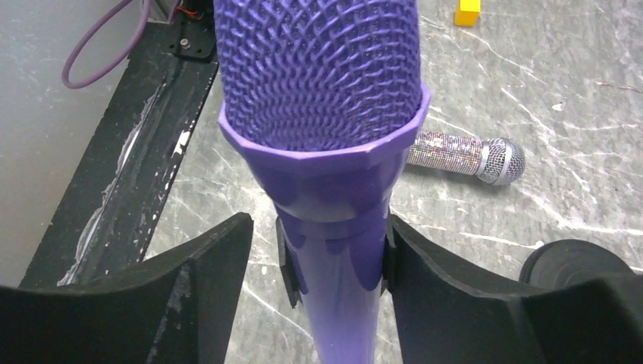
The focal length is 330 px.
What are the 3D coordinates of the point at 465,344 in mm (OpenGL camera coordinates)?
(26, -31, -62)

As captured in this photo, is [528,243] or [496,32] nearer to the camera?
[528,243]

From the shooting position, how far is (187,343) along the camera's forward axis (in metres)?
0.086

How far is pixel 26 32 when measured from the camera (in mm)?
464

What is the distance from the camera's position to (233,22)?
0.069 meters

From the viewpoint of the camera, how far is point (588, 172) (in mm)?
372

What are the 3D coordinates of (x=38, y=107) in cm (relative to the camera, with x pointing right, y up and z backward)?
(-37.5, 9.5, -42.2)

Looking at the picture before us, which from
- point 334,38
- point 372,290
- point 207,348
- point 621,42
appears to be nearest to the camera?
point 334,38

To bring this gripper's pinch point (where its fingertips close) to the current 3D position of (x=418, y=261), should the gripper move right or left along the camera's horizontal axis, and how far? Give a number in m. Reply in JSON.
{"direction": "right", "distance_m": 0.032}

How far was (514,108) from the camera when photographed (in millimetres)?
402

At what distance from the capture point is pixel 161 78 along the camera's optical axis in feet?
1.409

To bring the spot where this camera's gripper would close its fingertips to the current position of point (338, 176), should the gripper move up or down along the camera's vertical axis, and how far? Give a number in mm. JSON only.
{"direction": "up", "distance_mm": 20}

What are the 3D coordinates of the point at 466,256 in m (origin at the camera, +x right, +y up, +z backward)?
(0.147, -0.080, -0.346)

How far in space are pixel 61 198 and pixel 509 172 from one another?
0.498 m

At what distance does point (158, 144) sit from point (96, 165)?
7.5 cm

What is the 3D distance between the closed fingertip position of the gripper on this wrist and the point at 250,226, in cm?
3.0

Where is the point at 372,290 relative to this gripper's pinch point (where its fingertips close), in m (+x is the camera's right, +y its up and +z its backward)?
(0.024, -0.025, 0.019)

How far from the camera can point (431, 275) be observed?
0.081 metres

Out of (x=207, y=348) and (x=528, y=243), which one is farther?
(x=528, y=243)

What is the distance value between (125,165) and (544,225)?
19.01 inches

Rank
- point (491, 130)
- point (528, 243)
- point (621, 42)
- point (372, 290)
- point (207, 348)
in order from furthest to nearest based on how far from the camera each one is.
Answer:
point (621, 42), point (491, 130), point (528, 243), point (372, 290), point (207, 348)

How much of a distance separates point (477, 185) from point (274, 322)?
0.266 meters

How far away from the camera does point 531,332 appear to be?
4.6 centimetres

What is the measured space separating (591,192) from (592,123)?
0.290ft

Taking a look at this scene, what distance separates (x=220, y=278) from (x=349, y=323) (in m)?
0.060

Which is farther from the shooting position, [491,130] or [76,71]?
[76,71]

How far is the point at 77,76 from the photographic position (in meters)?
0.436
